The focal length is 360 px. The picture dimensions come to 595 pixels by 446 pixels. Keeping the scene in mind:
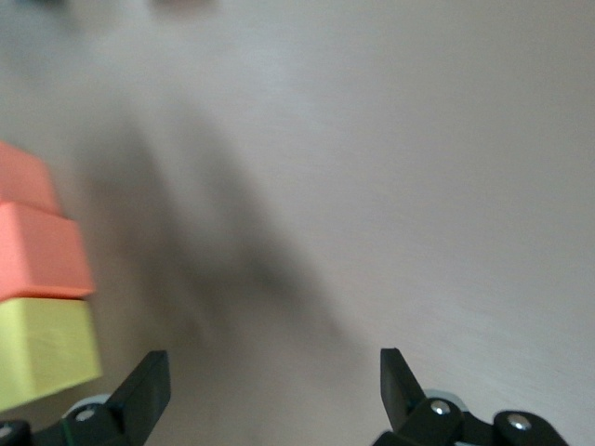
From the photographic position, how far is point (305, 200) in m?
0.265

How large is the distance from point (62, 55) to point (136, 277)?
0.750 ft

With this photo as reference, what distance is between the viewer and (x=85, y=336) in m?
0.259

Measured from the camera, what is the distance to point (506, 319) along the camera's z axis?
0.751ft

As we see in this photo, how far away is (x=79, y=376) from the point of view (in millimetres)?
242

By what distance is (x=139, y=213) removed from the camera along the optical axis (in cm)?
28.3

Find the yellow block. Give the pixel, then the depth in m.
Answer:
(42,352), 0.220 m

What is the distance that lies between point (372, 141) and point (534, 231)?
0.412 ft

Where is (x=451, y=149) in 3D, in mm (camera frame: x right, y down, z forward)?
(109, -54, 258)

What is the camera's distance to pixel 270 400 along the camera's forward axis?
0.239 m

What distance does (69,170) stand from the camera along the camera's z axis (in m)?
0.302

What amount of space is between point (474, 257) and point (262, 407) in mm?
173

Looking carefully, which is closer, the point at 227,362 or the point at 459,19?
the point at 227,362

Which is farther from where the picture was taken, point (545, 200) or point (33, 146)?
point (33, 146)

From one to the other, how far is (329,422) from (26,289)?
210mm

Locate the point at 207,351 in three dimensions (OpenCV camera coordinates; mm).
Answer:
(-65, 89, 252)

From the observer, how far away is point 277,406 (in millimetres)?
237

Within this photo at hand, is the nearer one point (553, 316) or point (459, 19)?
point (553, 316)
